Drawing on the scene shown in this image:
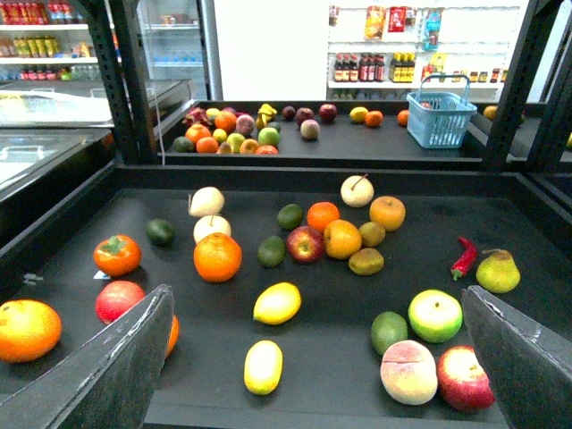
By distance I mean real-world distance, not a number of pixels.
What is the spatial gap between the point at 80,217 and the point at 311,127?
0.936m

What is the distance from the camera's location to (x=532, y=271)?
2.432 feet

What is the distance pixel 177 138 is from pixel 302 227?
0.778 meters

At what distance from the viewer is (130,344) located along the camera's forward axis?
0.251 ft

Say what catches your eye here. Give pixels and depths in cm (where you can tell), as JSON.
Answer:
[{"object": "green lime", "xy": [389, 332], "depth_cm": 55.8}, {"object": "lemon", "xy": [276, 303], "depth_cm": 60.8}, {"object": "shelf", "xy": [313, 173]}]

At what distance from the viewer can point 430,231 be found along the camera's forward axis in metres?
0.874

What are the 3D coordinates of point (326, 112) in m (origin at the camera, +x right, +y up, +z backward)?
(0.191, 0.503, -1.673)

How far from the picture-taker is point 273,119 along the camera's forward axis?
1.733 meters

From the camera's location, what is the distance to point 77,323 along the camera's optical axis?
63.0cm

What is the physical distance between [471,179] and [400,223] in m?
0.311

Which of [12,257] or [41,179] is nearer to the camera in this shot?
[12,257]

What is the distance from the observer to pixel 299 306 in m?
0.665

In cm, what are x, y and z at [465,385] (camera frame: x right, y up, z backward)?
(23.8, -22.2, -46.8)

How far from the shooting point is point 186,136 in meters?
1.355

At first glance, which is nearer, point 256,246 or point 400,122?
point 256,246

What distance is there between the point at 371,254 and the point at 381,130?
985 mm

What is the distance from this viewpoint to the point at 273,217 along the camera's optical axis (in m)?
0.928

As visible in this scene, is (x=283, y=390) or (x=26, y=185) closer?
(x=283, y=390)
